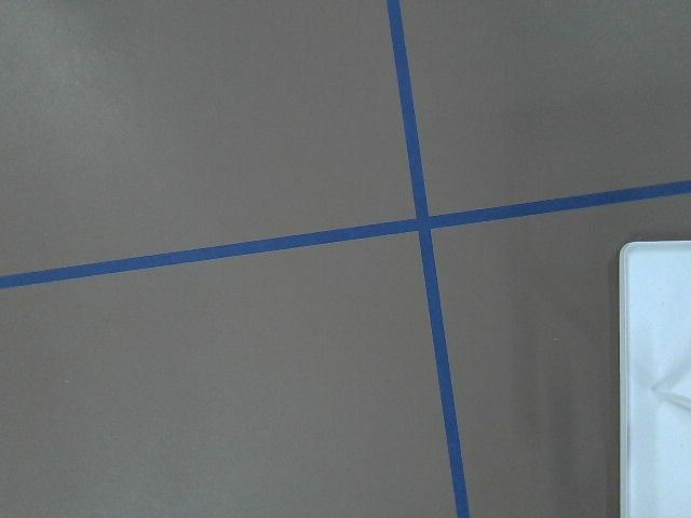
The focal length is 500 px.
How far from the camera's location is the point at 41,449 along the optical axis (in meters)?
0.42

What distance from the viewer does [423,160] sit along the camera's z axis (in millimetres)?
404

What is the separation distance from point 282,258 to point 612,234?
0.868 feet

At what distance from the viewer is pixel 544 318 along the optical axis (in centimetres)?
40.2

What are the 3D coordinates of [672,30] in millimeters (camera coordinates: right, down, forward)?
(258, -183, 394)

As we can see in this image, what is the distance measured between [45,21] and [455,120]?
34.7 cm

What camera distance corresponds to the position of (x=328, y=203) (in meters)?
0.41

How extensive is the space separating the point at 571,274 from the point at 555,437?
13.2cm

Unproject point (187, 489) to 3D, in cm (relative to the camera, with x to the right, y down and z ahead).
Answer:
(-13.2, 18.9, 41.6)

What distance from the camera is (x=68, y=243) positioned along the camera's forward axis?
0.42 metres

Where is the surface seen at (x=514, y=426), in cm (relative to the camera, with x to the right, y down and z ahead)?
(13.5, 13.3, 40.4)

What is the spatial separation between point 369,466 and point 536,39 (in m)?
0.37

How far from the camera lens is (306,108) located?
40.7 centimetres

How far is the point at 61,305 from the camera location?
417 mm

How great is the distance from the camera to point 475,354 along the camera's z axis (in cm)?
40.4

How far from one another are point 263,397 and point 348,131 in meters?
0.23

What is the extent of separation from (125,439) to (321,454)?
6.42 inches

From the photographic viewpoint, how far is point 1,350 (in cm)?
42.0
